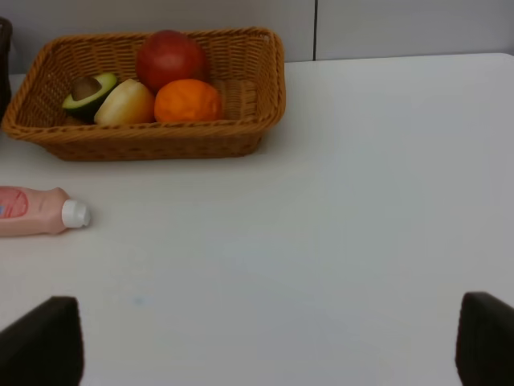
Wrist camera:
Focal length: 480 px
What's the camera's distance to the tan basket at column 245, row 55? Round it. About 24 inches.
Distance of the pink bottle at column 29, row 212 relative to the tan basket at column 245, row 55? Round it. About 12 inches.
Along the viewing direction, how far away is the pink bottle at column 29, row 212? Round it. About 18 inches.
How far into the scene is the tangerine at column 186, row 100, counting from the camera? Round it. About 19 inches.
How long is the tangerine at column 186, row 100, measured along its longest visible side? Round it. About 3 inches.
